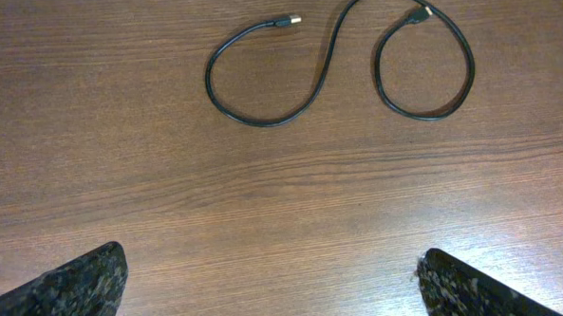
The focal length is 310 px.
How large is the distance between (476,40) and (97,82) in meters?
0.456

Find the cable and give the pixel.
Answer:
[259,124]

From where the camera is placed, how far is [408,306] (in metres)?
0.355

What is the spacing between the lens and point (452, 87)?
37.6 centimetres

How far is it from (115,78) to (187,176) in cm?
13.5

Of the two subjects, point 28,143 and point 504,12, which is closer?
point 28,143

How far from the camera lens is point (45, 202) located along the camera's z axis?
32.2cm

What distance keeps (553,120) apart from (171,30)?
1.578 feet

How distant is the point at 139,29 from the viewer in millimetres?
343

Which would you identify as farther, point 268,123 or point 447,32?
point 447,32

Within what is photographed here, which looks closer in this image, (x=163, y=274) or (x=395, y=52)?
(x=163, y=274)

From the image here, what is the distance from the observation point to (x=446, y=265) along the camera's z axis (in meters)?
0.084

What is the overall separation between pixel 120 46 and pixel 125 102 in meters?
0.064

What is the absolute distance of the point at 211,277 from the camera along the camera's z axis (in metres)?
0.335

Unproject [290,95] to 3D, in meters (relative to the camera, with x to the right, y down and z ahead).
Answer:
(0.011, -0.072, 0.356)

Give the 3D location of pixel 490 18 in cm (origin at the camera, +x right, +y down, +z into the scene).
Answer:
(26.7, -17.8, 38.8)

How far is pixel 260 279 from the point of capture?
0.340 metres

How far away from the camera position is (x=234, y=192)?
0.343 meters
